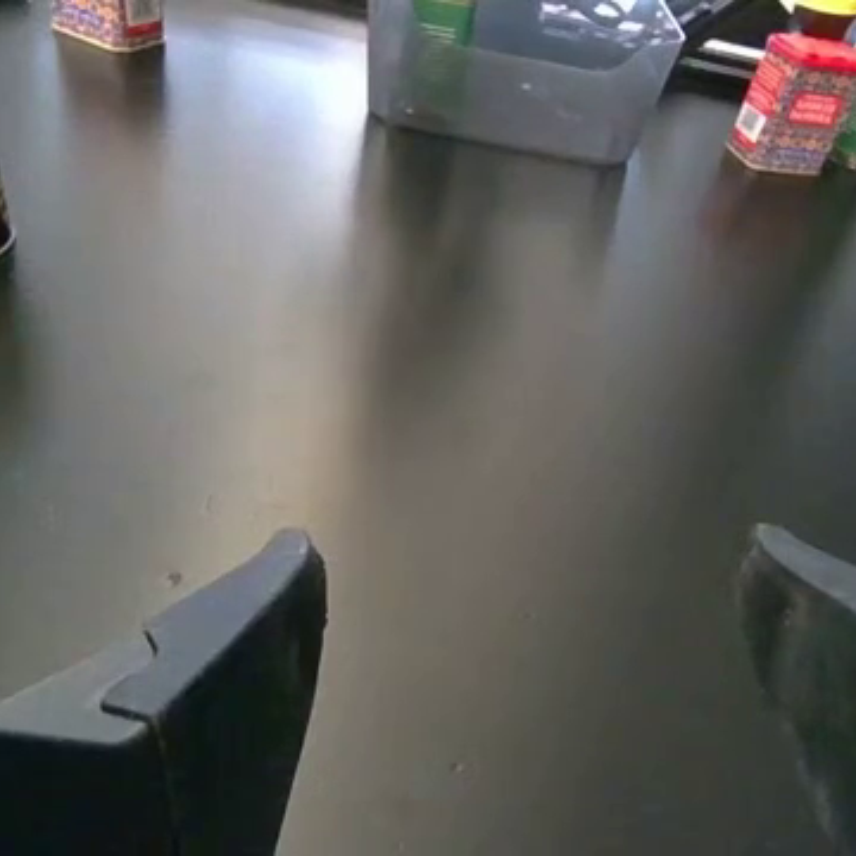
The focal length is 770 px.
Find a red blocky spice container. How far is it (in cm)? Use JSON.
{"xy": [814, 70], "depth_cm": 59.3}
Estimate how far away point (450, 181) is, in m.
0.528
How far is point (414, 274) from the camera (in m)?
0.431
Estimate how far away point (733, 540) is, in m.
0.320
